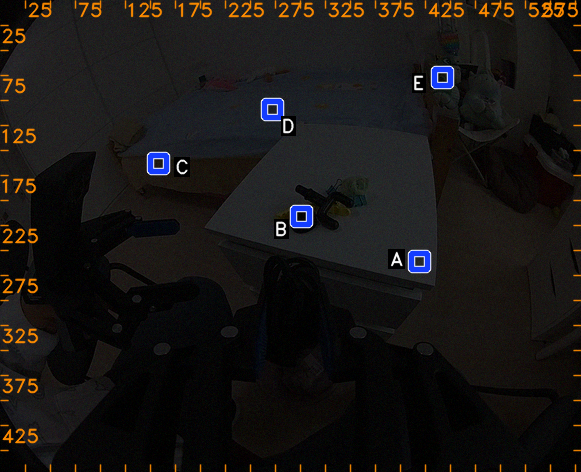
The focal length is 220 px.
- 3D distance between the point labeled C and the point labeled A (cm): 123.2
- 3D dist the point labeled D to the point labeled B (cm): 81.8
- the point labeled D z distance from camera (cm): 90.4
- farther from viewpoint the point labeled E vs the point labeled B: point labeled E
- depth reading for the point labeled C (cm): 100.6
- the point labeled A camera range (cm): 23.8
